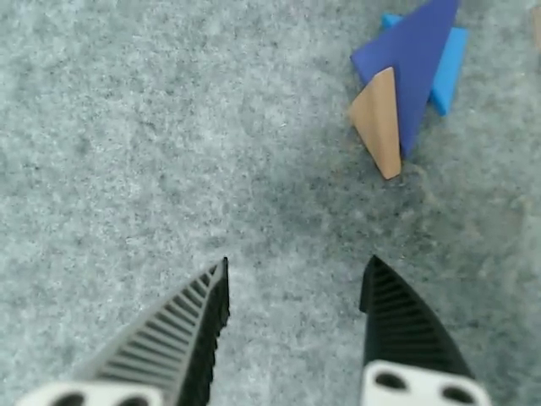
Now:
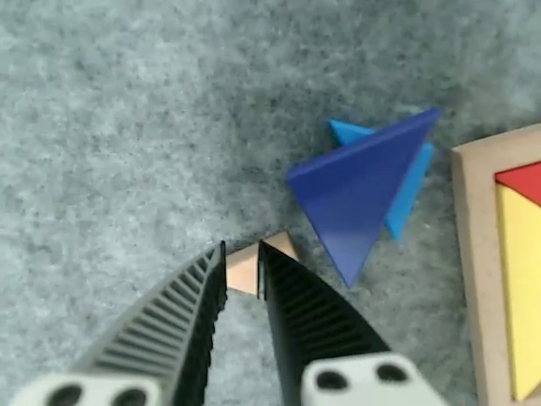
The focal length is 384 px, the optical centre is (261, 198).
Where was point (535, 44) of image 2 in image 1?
out of view
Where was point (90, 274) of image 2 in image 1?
[181, 150]
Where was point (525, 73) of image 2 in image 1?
out of view
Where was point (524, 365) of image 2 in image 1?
out of view
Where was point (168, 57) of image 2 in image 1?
out of view
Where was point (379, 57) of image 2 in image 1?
out of view
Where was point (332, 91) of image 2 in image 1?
out of view
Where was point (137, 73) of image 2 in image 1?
out of view
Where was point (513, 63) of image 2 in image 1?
out of view
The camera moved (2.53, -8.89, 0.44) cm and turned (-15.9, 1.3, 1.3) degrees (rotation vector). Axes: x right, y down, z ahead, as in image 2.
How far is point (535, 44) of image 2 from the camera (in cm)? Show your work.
In image 1: out of view, so can't triangulate
Depth by eye ≈ 12.2 cm
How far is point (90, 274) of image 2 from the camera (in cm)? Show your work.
In image 1: (181, 150)
Lens distortion: small
With the camera's turn undone = (181, 150) rotated by (15.9, -1.3, -1.3) degrees = (163, 36)
Parallax in y = 36 - 274 = -238 px
Pixels from centre = 36 - 198 = -162 px
Depth = (focal length · move down - pixels from centre · move ahead) / parallax = (384 · (-8.89) - (-162) · 0.44) / (-238) = (-3413.76 - (-71.28)) / (-238) = -3342.48 / (-238) = 14.0 cm
